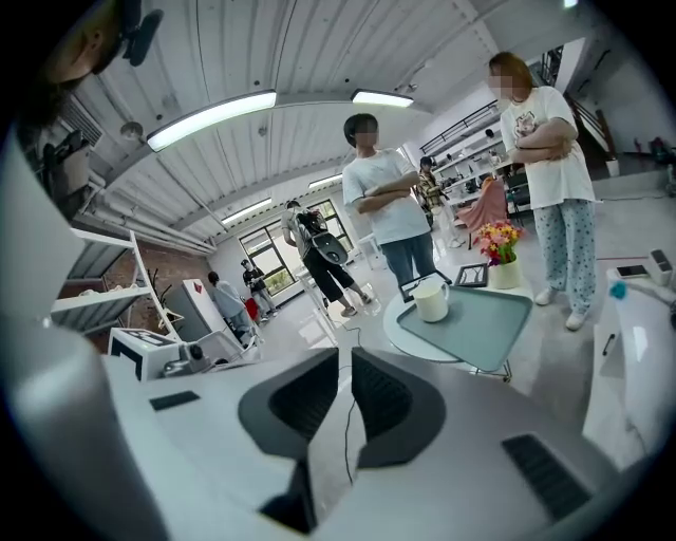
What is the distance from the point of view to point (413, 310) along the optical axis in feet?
1.691

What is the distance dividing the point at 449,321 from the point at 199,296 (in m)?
2.531

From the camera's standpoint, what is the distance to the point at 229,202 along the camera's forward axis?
261.8cm

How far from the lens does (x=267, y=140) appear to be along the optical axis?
1.862 metres

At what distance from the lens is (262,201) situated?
2.974 meters

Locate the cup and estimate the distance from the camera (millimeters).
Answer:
[429, 300], 391 millimeters

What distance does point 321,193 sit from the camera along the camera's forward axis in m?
4.489

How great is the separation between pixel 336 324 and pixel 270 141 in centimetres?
290.8

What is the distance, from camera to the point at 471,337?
0.290 m

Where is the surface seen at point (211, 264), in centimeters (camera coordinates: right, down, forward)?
(-363.5, -11.9, 371.8)

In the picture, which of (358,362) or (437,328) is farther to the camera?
(437,328)

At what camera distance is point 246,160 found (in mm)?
2028

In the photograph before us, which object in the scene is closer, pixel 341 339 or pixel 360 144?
pixel 360 144

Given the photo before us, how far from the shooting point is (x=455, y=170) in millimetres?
2644

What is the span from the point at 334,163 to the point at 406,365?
4.202 m

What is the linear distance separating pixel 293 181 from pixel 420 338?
3.823 meters

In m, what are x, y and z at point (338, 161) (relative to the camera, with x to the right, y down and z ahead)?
(-0.092, -2.608, 3.427)

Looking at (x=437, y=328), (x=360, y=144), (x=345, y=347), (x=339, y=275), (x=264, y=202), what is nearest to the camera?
(x=437, y=328)
